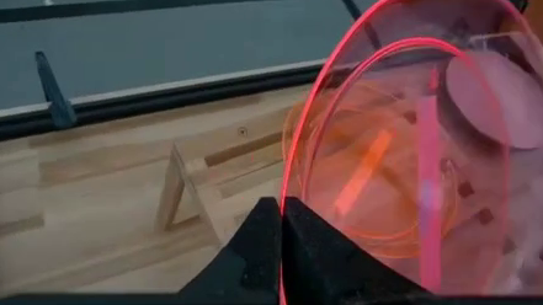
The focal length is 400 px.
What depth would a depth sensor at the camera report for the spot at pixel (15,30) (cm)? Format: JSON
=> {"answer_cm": 136.9}
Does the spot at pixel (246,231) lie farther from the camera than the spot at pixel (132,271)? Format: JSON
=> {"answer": false}
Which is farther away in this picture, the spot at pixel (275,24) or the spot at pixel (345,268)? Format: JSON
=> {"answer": "spot at pixel (275,24)"}
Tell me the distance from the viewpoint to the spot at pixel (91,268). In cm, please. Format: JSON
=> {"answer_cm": 38.6}
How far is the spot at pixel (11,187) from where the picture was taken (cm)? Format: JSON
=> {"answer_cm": 39.5}
